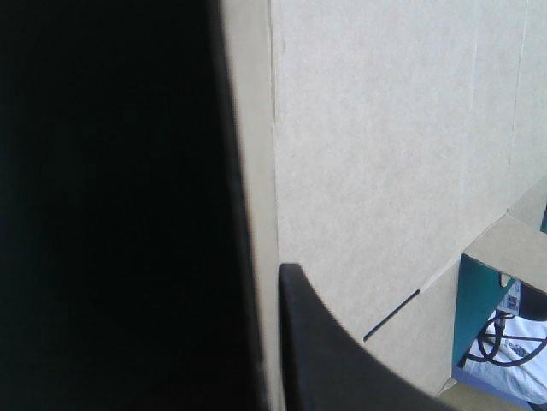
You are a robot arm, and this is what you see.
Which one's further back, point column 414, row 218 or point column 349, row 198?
Point column 414, row 218.
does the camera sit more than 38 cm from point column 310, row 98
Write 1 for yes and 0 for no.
0
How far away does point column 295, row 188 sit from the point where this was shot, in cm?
16.6 cm.
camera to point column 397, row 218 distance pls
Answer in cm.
22.9 cm.
